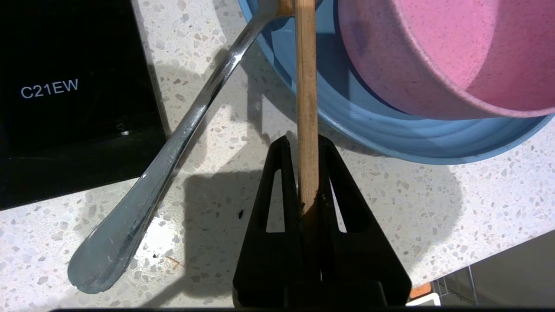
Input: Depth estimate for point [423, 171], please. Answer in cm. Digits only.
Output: 16.0
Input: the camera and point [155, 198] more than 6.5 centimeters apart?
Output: Yes.
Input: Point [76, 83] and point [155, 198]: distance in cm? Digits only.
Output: 6.1
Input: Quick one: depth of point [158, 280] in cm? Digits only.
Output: 13.1
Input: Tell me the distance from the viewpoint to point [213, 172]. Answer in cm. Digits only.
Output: 13.7
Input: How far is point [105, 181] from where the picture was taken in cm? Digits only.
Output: 12.3
